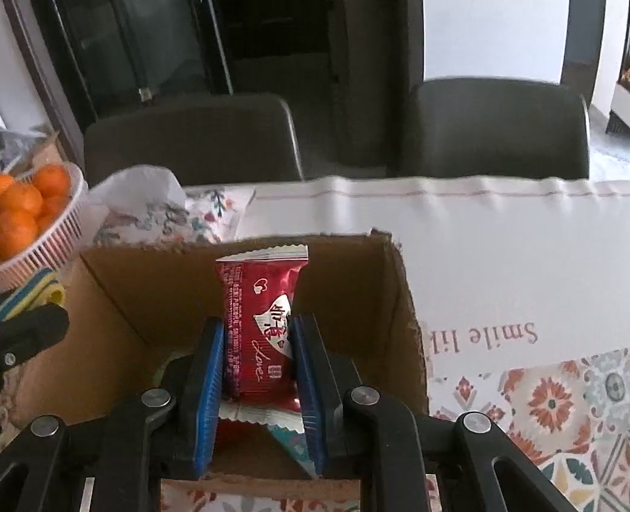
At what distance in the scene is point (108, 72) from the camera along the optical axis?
1.257 meters

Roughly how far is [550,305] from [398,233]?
20.8 cm

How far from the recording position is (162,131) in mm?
514

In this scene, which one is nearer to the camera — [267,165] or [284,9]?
[267,165]

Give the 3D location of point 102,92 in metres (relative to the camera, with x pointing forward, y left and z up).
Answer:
(1.328, 0.919, 0.719)

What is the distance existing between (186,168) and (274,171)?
137 mm

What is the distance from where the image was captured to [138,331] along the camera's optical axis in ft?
1.064

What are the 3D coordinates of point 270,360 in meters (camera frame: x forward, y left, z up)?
(0.111, 0.013, -0.032)

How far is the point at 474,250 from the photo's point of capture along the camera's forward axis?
1.384 feet

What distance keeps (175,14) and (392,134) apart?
3.464ft

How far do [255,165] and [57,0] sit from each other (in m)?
1.374

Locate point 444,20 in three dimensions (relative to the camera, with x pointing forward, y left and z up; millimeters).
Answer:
(1013, -466, 764)

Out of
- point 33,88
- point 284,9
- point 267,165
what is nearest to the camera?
point 267,165

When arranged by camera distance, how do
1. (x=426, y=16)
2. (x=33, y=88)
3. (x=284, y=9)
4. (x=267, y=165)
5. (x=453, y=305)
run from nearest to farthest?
(x=453, y=305), (x=267, y=165), (x=426, y=16), (x=33, y=88), (x=284, y=9)

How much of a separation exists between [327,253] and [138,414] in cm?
18.3

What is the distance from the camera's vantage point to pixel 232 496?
0.844 feet

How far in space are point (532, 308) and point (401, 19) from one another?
3.752 ft

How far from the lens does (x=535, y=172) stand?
21.32 inches

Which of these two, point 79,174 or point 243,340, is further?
point 79,174

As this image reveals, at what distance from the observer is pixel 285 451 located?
10.96 inches

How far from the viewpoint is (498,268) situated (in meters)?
0.399

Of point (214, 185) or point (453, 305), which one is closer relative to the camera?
point (453, 305)

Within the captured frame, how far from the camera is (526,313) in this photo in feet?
1.169
